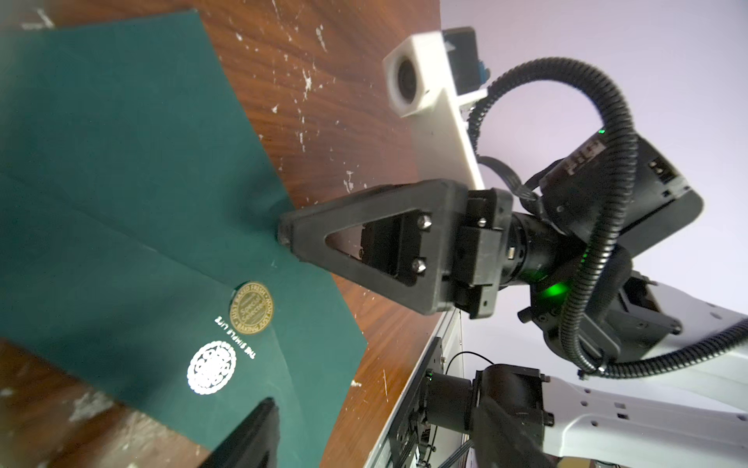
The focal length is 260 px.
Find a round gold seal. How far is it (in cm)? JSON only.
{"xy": [250, 314], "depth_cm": 13.2}
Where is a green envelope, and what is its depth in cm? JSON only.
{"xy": [144, 197], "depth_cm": 9.2}
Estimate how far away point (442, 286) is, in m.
0.14
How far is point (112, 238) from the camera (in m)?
0.09
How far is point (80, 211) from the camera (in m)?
0.08
